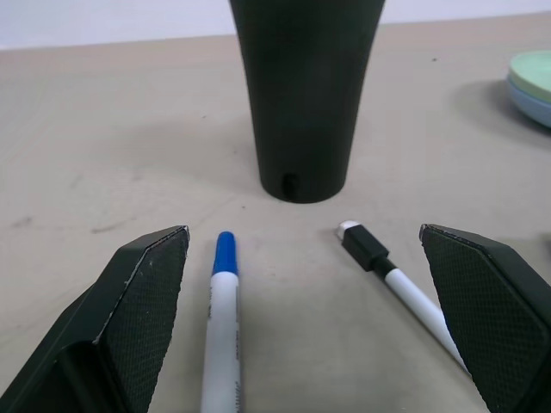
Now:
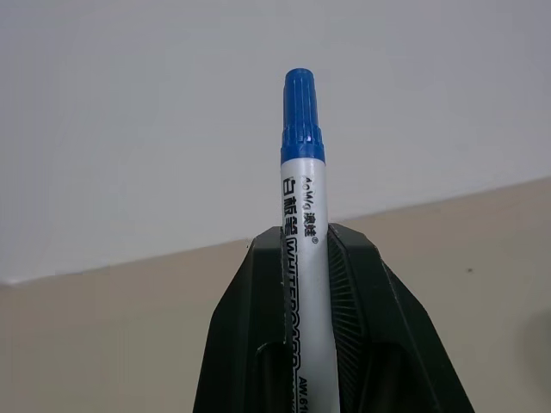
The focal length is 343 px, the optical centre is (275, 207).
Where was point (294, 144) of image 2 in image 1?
moved
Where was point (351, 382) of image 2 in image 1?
on the gripper
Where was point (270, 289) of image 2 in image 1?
on the gripper
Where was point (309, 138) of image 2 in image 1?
moved
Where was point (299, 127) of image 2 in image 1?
moved
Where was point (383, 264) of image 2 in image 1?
on the gripper
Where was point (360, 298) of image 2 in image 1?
on the gripper
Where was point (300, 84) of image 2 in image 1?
moved
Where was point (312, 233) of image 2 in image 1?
moved
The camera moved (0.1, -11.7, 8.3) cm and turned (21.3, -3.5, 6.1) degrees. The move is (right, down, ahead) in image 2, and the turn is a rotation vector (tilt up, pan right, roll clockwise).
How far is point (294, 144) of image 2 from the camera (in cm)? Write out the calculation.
In image 1: it moved, so can't triangulate
Estimated depth ≈ 10.2 cm
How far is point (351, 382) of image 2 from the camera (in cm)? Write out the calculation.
In image 1: it moves with the camera, so can't triangulate
Estimated depth ≈ 6.5 cm
